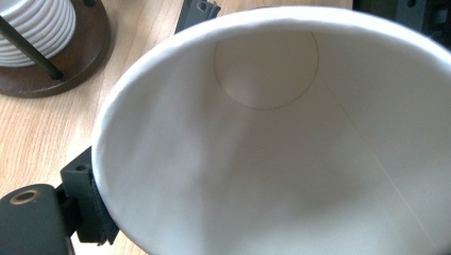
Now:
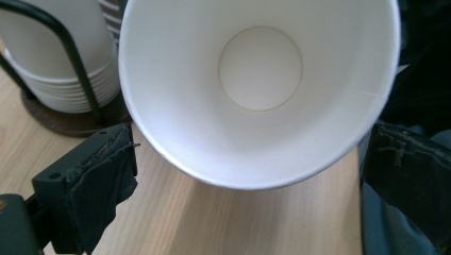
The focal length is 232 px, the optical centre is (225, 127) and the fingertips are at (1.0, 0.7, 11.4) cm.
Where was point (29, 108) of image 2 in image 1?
out of view
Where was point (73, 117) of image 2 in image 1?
[20, 73]
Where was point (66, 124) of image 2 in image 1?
[12, 83]
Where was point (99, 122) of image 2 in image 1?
[55, 77]
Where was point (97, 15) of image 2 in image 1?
out of view
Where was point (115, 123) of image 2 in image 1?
[76, 76]
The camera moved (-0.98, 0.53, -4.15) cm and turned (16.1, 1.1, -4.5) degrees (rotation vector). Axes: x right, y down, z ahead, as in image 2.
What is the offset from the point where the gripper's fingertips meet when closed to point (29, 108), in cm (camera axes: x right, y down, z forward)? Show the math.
Match in image 1: out of view, so can't triangulate
Depth ≈ 20.1 cm
Right of the camera ≈ -17.2 cm
Down from the camera ≈ -1.6 cm
From the fingertips = (right, down, depth) − fingertips = (-17.2, -1.6, 20.1) − (1.0, 0.7, 11.4) = (-18.2, -2.3, 8.7) cm
Between the fingers? no
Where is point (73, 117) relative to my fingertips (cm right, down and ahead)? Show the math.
Match in image 1: (20, 73)
Lens distortion: small
Corrected for the turn = (20, 73) rotated by (-16.1, -1.1, 4.5) degrees = (21, 123)
Parallax in x = 21 − 73 = -52 px
Pixels from centre = 21 − 225 = -204 px
Depth = (focal length × move right − pixels from centre × move ahead) ÷ parallax = (232 × (-0.98) − (-204) × (-4.15)) ÷ (-52) = (-227.36 − 846.6) ÷ (-52) = -1073.96 ÷ (-52) = 20.7 cm
Right of the camera = (x − centre x) × depth ÷ focal length = (73 − 225) × 20.7 ÷ 232 = -13.6 cm
Down from the camera = (y − centre y) × depth ÷ focal length = (117 − 127) × 20.7 ÷ 232 = -0.9 cm
From the fingertips = (right, down, depth) − fingertips = (-13.6, -0.9, 20.7) − (1.0, 0.7, 11.4) = (-14.6, -1.6, 9.3) cm
Between the fingers? no
